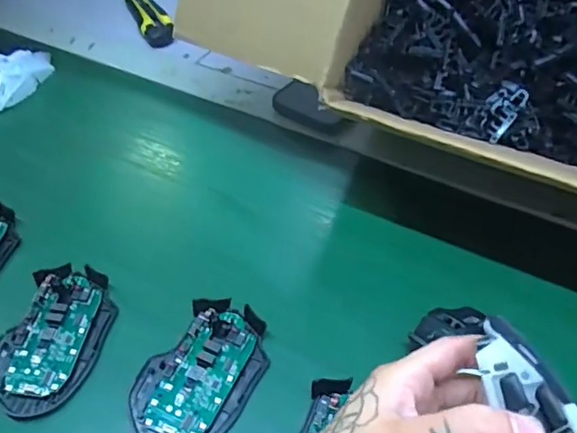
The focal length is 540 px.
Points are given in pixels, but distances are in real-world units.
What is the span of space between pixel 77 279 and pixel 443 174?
330 millimetres

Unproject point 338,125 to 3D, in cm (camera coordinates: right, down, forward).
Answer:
(4.8, -8.6, 52.9)

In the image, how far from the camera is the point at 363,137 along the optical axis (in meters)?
0.53

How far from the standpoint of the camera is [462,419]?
0.22 metres

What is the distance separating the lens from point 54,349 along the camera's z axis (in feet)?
1.24

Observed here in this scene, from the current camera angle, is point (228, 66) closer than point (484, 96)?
No

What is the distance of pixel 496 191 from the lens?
1.590 ft

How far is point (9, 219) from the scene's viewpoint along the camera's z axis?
0.47 meters

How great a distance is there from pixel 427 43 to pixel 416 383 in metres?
0.28

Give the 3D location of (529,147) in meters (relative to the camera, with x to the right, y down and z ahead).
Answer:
(0.181, -0.051, 0.414)

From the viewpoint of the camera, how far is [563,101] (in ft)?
1.39

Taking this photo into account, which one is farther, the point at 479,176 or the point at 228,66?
the point at 228,66

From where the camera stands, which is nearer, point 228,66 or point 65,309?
point 65,309

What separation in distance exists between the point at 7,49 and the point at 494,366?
599mm

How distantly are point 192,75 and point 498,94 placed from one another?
0.36 m

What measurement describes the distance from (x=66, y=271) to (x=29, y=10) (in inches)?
18.20

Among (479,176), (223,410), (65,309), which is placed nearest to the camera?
(223,410)

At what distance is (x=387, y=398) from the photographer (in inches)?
10.02

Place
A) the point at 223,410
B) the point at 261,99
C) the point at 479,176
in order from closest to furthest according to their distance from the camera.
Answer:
the point at 223,410 → the point at 479,176 → the point at 261,99

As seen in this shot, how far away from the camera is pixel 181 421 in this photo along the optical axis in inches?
13.42

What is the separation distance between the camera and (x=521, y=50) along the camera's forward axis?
1.379 feet

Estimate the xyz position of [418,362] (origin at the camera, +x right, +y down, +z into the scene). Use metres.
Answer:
(0.066, 0.076, 0.274)

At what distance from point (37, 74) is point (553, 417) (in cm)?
59.7
